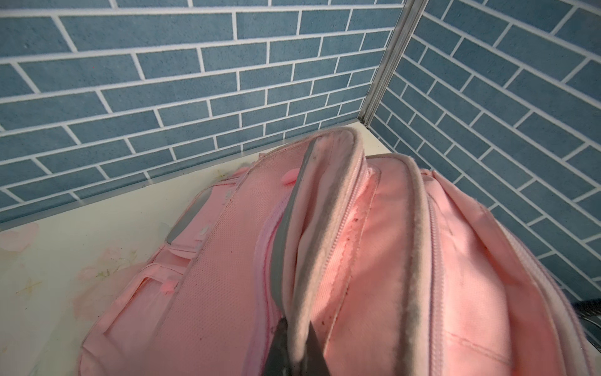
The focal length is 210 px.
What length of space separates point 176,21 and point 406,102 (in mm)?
569

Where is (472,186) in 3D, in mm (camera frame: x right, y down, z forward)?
(446, -44, 520)

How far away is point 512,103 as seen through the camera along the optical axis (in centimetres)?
41.5

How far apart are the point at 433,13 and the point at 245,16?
43.3 cm

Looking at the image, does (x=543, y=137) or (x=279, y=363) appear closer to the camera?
(x=279, y=363)

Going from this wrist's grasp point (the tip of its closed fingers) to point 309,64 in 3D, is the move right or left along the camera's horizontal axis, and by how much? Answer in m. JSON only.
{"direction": "right", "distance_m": 0.038}

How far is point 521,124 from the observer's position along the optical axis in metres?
0.41

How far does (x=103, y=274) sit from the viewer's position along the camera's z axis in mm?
338

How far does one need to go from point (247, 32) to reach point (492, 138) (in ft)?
1.77

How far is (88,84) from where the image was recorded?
30.3 centimetres

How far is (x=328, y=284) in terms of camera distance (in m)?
0.10

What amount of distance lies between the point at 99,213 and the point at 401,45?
76.9 cm

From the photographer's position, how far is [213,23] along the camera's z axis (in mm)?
327

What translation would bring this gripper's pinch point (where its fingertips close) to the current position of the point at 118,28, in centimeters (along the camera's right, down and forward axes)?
(-22.9, -27.1, 18.6)

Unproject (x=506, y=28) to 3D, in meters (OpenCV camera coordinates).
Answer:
(0.397, -0.306, 0.392)

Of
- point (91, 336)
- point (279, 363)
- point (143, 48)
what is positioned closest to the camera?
point (279, 363)

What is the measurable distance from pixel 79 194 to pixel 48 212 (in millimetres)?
53

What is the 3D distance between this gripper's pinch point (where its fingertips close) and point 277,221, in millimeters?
56

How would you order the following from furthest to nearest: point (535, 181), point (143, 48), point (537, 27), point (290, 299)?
point (535, 181) → point (537, 27) → point (143, 48) → point (290, 299)

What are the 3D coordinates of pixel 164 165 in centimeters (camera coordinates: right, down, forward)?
(-28.1, -8.2, 46.1)

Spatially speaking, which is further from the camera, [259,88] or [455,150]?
[455,150]

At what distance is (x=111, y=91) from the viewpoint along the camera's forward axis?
0.32m

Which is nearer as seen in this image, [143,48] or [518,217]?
[143,48]

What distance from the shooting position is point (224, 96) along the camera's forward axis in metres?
0.42

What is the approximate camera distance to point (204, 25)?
0.32m

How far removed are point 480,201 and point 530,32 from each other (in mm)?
314

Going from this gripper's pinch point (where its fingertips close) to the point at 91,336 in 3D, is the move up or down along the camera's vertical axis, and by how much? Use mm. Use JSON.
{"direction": "down", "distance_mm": 108}
